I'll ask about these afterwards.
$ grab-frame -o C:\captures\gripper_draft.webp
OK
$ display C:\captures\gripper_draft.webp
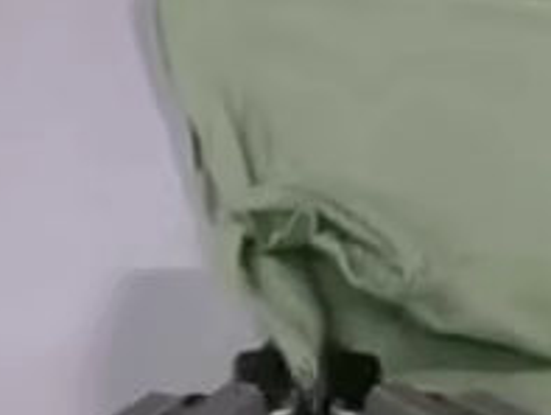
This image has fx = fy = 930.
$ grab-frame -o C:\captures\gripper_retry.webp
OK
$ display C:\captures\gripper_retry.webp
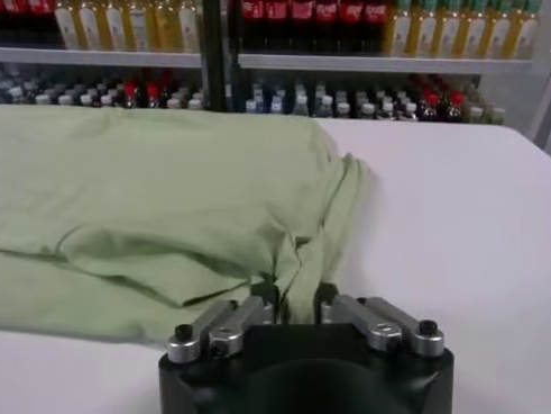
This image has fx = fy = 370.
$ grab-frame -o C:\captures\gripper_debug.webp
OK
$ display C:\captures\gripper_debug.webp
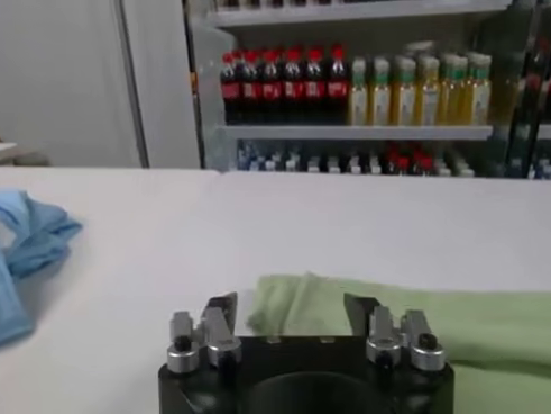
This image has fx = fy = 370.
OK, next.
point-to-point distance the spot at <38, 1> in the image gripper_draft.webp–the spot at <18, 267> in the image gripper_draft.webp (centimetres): 15.4
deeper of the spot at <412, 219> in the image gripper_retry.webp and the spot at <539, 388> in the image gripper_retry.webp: spot at <412, 219> in the image gripper_retry.webp
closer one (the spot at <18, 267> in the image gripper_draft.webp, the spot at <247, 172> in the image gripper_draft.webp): spot at <18, 267> in the image gripper_draft.webp
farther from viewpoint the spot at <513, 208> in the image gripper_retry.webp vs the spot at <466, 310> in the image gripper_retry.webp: spot at <513, 208> in the image gripper_retry.webp
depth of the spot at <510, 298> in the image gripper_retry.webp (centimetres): 21.8
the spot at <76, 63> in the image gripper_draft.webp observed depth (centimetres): 32.8
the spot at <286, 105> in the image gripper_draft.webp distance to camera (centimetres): 33.7
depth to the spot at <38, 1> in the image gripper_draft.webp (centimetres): 35.8
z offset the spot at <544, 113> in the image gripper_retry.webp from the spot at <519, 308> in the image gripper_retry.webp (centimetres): 77.8
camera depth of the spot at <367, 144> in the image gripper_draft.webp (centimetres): 33.0
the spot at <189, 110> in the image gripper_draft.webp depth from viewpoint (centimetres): 31.8
